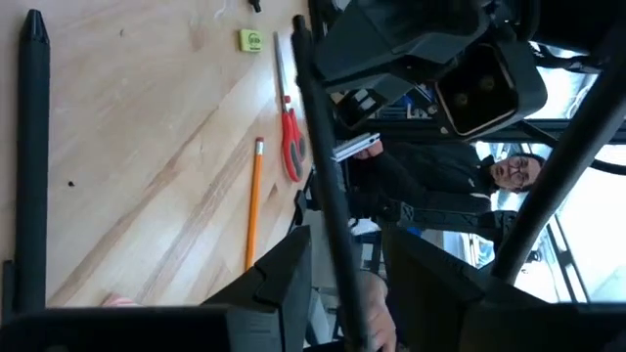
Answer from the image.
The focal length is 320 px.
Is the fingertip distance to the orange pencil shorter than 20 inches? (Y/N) Y
